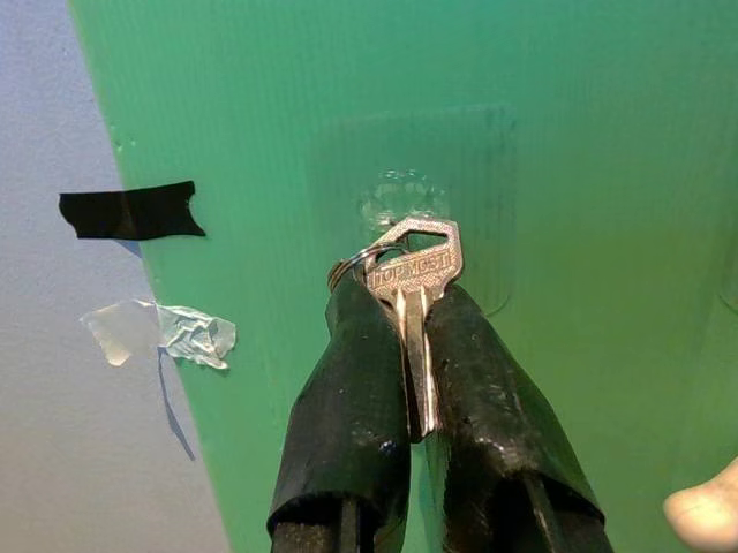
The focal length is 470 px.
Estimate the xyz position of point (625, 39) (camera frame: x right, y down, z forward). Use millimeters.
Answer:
(59, -53, 106)

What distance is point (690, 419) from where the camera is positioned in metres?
0.133

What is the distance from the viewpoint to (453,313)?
3.17 inches

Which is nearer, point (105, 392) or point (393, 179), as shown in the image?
point (393, 179)

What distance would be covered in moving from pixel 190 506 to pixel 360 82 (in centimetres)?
22.3

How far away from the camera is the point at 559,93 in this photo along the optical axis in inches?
4.49

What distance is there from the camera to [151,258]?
0.178 m

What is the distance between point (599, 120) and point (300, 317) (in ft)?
0.355

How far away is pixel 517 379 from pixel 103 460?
0.263 metres

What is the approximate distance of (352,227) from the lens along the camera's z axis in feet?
0.467

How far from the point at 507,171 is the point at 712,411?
0.089 meters

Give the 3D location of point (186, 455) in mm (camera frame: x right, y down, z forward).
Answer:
(-88, 89, 223)

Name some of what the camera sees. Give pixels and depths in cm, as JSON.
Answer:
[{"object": "bright green panel", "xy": [575, 173], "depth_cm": 11.9}, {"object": "key", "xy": [413, 289], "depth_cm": 10.1}]

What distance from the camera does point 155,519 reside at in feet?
0.833

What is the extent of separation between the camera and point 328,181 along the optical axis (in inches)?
5.50

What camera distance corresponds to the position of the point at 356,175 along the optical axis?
5.35 inches

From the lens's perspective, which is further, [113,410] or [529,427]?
[113,410]

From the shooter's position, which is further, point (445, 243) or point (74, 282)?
point (74, 282)
